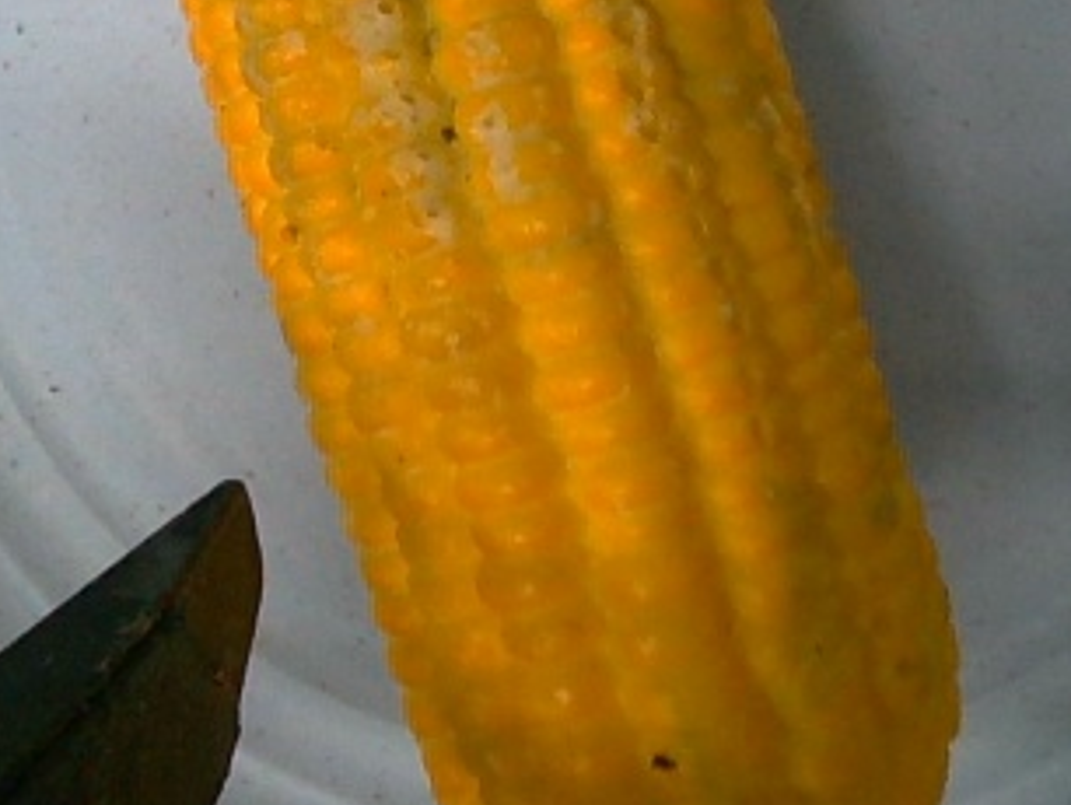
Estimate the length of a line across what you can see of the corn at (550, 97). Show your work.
Actual span ≈ 4.4 cm
Edge pixels: (242, 194), (773, 28)
Apparent span = √((773 − 242)² + (194 − 28)²) = 556 px
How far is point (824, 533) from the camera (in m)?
0.103
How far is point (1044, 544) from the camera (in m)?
0.149
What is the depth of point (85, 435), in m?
0.147
